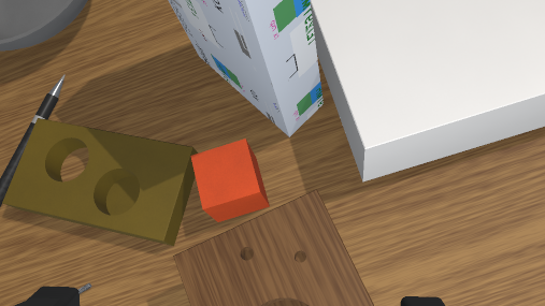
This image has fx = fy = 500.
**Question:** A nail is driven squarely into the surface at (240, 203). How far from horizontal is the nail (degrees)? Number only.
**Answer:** 1

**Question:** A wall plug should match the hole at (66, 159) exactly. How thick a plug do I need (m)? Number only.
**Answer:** 0.03

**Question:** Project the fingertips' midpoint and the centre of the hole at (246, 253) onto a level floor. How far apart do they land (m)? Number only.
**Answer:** 0.04

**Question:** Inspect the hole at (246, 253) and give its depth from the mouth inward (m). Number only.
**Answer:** 0.01

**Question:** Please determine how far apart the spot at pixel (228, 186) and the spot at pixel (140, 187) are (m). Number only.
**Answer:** 0.06

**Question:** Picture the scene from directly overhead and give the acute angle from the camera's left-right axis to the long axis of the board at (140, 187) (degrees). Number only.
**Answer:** 14

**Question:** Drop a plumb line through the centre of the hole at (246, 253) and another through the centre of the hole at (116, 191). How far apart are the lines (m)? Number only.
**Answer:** 0.10

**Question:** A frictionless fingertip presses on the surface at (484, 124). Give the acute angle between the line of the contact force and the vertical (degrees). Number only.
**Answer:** 90

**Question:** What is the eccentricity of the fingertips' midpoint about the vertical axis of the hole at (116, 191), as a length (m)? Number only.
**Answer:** 0.13

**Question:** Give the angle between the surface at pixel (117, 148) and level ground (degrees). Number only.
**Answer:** 0

